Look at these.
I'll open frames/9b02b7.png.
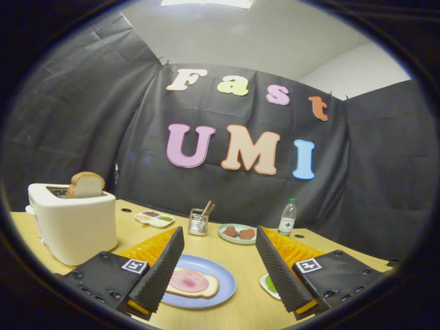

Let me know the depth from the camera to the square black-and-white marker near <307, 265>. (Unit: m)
Looks like 0.054 metres.

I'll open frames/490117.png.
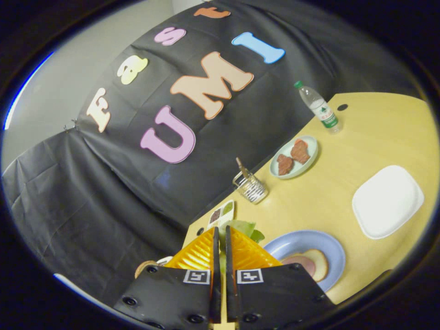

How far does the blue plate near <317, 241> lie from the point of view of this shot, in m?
I'd say 0.191 metres.

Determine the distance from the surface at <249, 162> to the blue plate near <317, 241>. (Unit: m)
Best guess: 0.657 metres.

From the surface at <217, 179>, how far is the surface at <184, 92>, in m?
Approximately 0.592 metres.

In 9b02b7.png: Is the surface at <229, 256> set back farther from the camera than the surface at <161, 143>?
nope

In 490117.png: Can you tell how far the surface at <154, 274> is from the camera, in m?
Maybe 0.054 metres.

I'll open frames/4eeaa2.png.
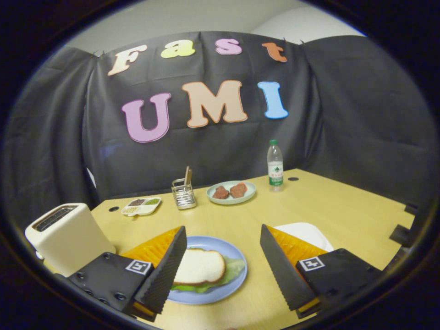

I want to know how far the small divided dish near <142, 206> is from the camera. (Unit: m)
It's 0.543 metres away.

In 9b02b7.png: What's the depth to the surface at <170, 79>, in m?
Close to 1.009 metres.

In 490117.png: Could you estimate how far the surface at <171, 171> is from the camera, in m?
Depth: 0.855 metres.

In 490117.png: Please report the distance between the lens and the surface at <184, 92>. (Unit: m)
Around 0.716 metres.

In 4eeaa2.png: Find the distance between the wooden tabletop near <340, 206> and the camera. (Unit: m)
I'd estimate 0.346 metres.

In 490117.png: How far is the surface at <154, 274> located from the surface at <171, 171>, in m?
Just about 0.839 metres.

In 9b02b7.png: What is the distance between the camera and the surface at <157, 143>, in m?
0.923 metres, roughly.

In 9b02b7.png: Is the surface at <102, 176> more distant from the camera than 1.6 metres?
nope

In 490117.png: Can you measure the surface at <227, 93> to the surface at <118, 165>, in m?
Close to 0.846 metres.

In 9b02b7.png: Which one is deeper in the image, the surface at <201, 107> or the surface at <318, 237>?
the surface at <201, 107>

